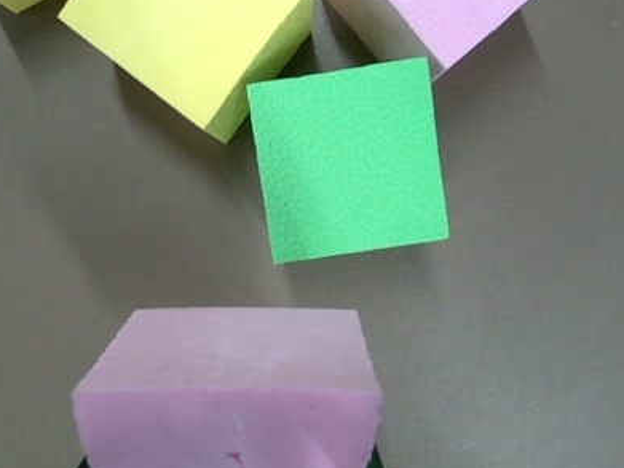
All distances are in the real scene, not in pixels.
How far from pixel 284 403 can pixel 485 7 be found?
5.80 inches

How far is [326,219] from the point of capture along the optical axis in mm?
207

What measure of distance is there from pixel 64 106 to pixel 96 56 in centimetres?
2.5

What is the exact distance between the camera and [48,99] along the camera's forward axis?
0.855ft

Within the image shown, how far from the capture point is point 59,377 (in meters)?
0.271

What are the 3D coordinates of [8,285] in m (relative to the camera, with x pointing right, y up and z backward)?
(-0.135, -0.023, -0.267)

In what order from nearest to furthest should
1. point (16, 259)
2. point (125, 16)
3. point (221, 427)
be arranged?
point (221, 427) < point (125, 16) < point (16, 259)

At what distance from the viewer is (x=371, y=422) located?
12.2 cm

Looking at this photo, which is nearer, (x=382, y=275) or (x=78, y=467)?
(x=78, y=467)

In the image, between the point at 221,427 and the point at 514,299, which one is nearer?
the point at 221,427

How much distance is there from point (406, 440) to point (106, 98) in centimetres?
20.0

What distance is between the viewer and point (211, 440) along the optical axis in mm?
121

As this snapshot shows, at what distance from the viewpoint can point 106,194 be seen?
26.5cm

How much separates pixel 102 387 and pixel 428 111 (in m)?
0.136

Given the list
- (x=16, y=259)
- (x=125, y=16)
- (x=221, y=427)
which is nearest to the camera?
(x=221, y=427)

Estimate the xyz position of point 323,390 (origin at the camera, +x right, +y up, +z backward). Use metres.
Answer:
(0.002, -0.030, -0.119)

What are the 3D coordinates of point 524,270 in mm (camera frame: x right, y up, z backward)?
(91, -16, -272)

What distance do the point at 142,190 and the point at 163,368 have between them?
153mm

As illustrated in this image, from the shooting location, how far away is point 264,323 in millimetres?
152

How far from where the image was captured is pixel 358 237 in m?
0.207

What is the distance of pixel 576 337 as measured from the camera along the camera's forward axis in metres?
0.276

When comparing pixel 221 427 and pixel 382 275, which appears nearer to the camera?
pixel 221 427

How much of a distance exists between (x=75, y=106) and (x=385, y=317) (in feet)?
0.532
